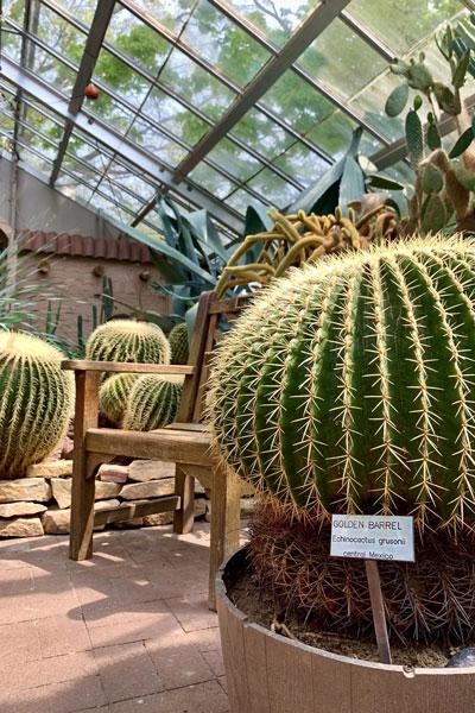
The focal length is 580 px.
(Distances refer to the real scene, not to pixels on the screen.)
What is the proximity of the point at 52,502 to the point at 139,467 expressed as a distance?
39cm

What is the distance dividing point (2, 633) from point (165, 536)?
3.24ft

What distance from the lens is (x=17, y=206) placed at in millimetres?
8492

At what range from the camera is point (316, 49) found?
4066 millimetres

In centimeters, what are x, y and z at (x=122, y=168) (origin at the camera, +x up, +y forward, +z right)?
(237, 725, -144)

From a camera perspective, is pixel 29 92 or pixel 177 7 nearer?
pixel 177 7

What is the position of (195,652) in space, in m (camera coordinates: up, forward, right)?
(-0.70, 1.37, -0.10)

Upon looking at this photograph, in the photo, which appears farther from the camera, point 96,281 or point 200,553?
point 96,281

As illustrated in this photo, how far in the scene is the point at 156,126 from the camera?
6004mm

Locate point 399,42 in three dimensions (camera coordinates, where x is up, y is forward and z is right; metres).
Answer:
(1.97, 3.62, 1.02)

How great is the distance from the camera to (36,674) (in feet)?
4.14

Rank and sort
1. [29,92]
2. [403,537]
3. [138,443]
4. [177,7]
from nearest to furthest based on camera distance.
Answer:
[403,537] → [138,443] → [177,7] → [29,92]

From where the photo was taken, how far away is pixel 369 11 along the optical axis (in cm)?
357

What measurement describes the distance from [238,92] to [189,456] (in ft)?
13.3

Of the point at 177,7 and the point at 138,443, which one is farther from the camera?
the point at 177,7

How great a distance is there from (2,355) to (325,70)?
3184 mm

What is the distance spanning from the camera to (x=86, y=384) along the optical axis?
214 cm

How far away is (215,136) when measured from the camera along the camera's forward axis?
545 centimetres

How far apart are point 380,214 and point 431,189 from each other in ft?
1.05

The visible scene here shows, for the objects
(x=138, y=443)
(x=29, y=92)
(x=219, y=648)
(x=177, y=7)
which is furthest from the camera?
(x=29, y=92)

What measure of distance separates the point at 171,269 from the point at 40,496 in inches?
126

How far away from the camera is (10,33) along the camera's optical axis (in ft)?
20.2

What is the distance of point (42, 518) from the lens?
2.42 metres
